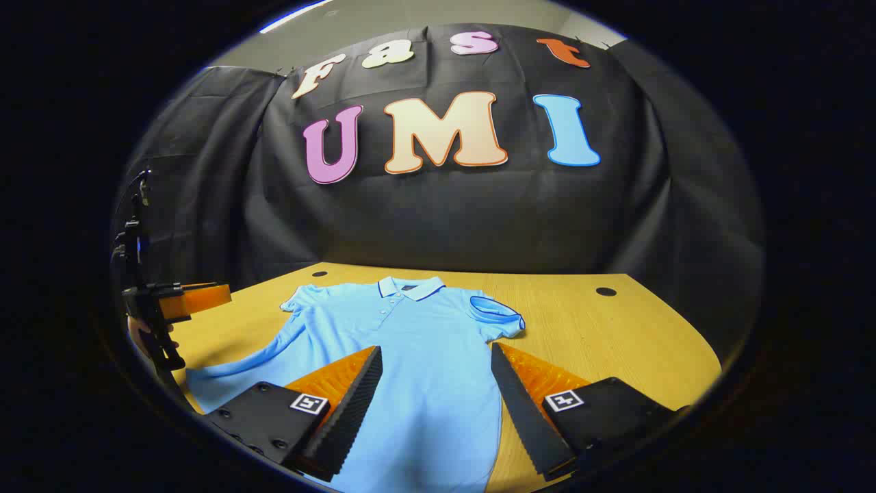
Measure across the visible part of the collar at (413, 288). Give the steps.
Physical span ≈ 15.0 cm
Opposite edges: (378, 288), (439, 288)
Apparent span = 439 − 378 = 61 px
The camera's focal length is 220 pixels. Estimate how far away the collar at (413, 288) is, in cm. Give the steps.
Distance from the camera = focal length × physical span ÷ apparent span = 220 × 15.0 ÷ 61 = 54.1 cm
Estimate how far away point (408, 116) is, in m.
0.562
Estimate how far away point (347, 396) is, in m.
0.074
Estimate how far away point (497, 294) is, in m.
0.471
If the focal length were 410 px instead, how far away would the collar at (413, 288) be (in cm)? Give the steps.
Distance from the camera = focal length × physical span ÷ apparent span = 410 × 15.0 ÷ 61 = 100.8 cm
